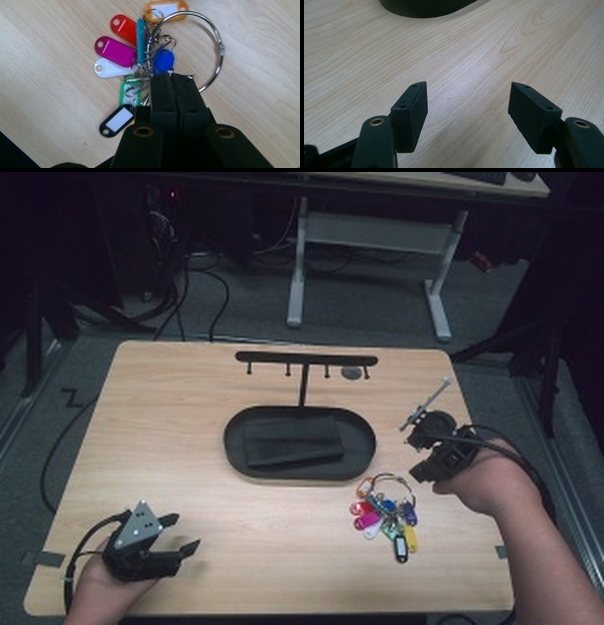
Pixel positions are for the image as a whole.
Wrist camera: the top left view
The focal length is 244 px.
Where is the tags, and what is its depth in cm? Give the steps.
Pixel: (116, 52)
Opposite edges: (95, 42), (136, 61)
Size in the image = √((136 − 95)² + (61 − 42)²) = 45 px
Actual size ≈ 4.8 cm
Depth = focal length × actual size / size in the image = 244 × 4.8 / 45 = 26.0 cm
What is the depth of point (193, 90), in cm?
10.3
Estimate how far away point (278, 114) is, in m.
0.28
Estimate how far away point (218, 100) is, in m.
0.28
